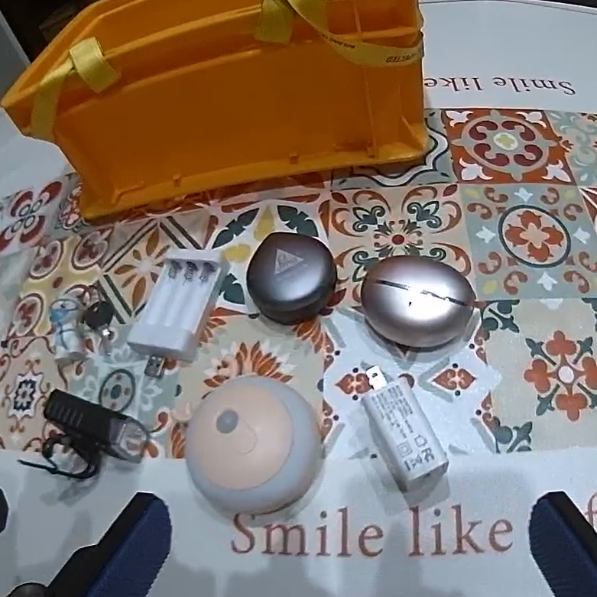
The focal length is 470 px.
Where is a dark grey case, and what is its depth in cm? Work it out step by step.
Location: (292, 278)
Edge pixels: (280, 324), (301, 233)
Size in pixels = sqrt((301 - 280)^2 + (324 - 233)^2) = 93 px
Actual size ≈ 5.6 cm
Depth = focal length * actual size / size in pixels = 470 * 5.6 / 93 = 28.3 cm
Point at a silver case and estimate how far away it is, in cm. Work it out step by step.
Location: (418, 301)
Edge pixels: (360, 295), (473, 311)
Size in pixels = sqrt((473 - 360)^2 + (311 - 295)^2) = 114 px
Actual size ≈ 6.3 cm
Depth = focal length * actual size / size in pixels = 470 * 6.3 / 114 = 26.0 cm
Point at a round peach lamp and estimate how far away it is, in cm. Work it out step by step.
Location: (254, 450)
Edge pixels: (253, 376), (253, 514)
Size in pixels = 514 - 376 = 138 px
Actual size ≈ 6.9 cm
Depth = focal length * actual size / size in pixels = 470 * 6.9 / 138 = 23.5 cm
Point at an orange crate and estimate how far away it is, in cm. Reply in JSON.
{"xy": [227, 95], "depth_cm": 26.2}
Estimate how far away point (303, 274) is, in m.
0.265
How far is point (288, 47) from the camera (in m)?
0.228
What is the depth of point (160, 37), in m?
0.210
